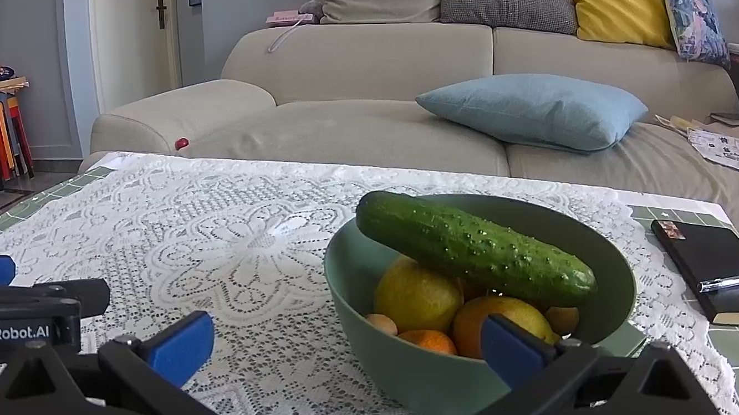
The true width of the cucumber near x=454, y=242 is 3.7 cm.
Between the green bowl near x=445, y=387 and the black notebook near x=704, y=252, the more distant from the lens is the black notebook.
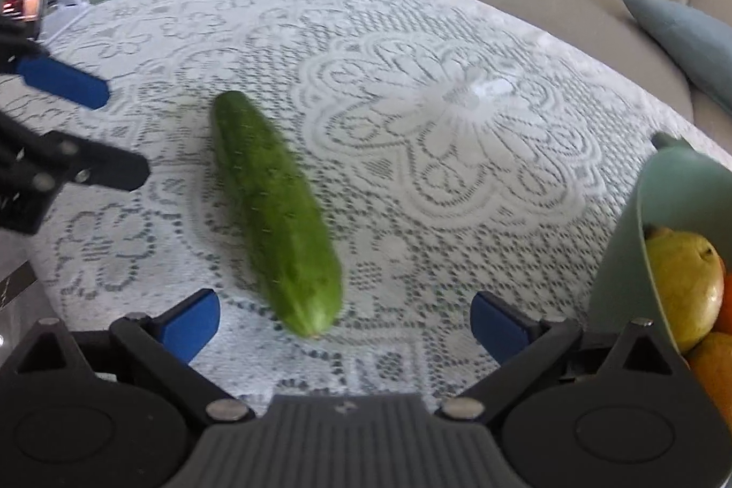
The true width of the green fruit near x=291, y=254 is 3.5 cm.
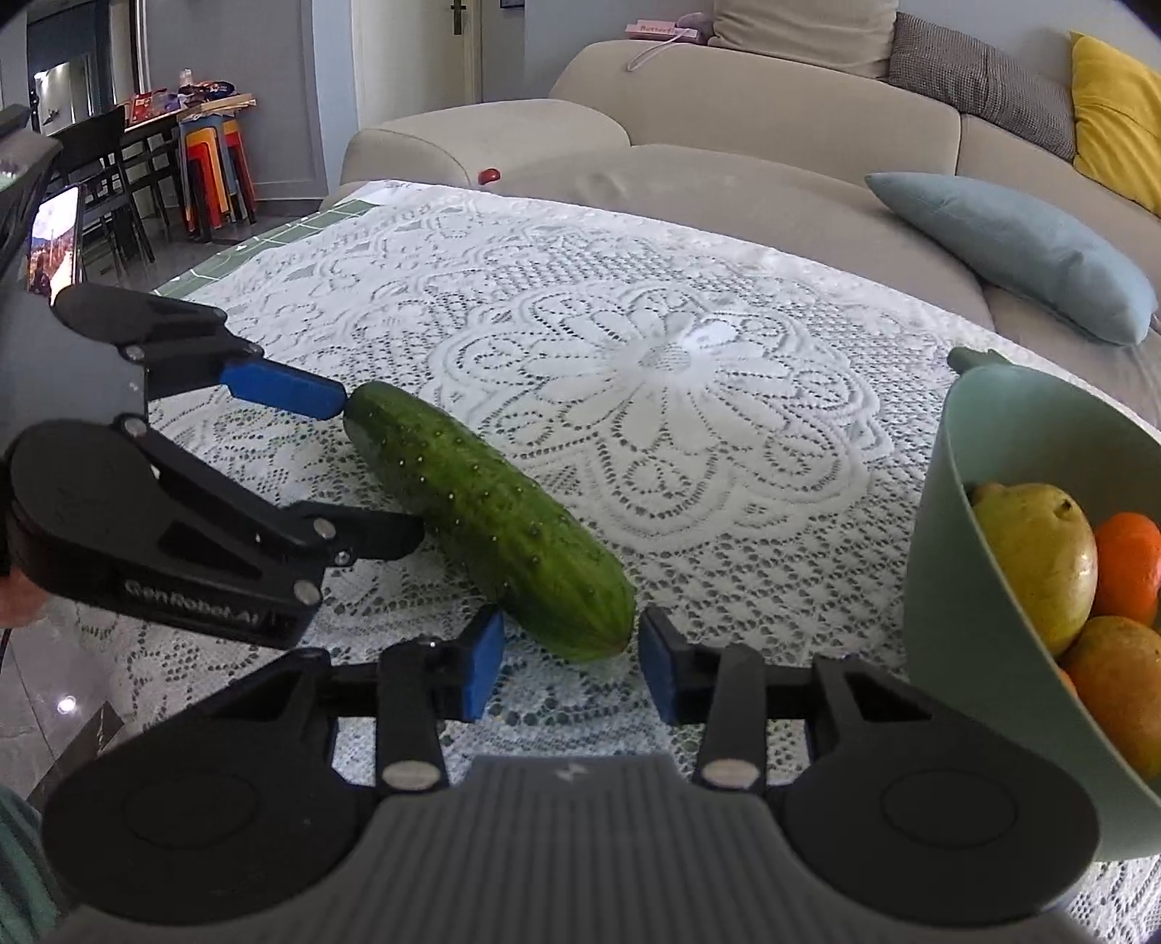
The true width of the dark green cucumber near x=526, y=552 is 3.3 cm.
